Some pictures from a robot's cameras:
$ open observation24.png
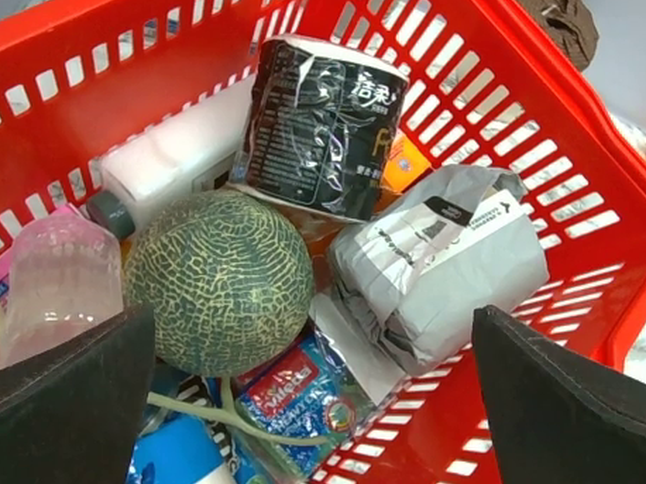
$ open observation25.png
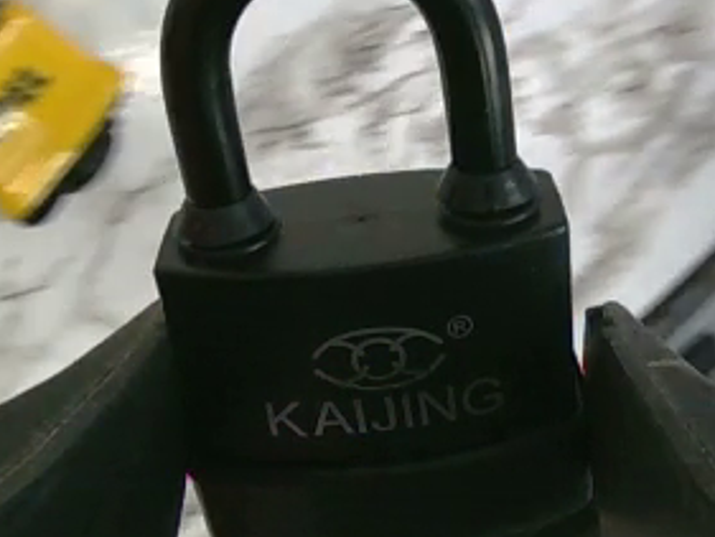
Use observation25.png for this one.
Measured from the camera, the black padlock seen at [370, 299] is 12 cm away.
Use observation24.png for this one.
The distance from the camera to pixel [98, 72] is 30 cm.
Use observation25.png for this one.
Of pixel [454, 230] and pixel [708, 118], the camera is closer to pixel [454, 230].
